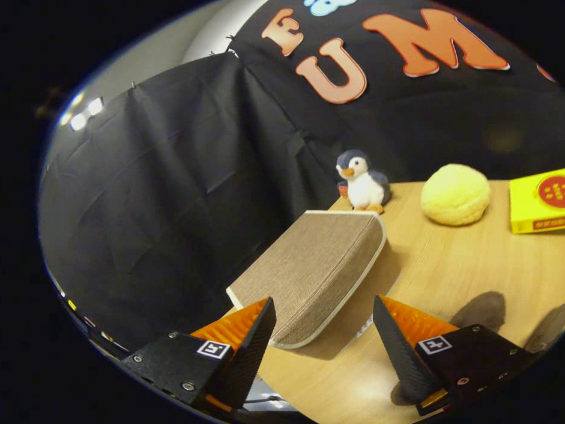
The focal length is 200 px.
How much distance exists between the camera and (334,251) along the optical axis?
0.277 meters

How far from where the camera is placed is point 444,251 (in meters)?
0.303

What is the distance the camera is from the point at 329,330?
0.815 ft

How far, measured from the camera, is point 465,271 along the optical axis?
23.0 centimetres

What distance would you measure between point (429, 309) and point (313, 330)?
0.693 ft

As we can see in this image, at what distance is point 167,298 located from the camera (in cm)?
76.8

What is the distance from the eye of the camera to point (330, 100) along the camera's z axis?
0.721 m

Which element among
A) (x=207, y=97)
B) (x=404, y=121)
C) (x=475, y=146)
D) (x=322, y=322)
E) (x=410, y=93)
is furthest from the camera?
(x=207, y=97)

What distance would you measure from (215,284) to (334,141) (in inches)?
39.45

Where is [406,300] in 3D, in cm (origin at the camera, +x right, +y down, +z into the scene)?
(22.5, 19.3, 28.0)

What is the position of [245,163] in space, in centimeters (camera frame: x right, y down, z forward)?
(-19.6, -27.8, 96.6)

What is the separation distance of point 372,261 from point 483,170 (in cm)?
52.6

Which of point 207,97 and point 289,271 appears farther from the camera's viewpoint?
point 207,97

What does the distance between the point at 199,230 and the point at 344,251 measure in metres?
0.770

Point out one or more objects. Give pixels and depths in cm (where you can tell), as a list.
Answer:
- round yellow plush ball [455, 194]: 28.5 cm
- plush penguin [361, 182]: 54.4 cm
- yellow carton [553, 200]
- wooden table [474, 278]: 20.5 cm

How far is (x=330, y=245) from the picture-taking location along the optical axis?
29.6cm

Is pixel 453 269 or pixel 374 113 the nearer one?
pixel 453 269

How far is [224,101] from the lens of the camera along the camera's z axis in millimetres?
956
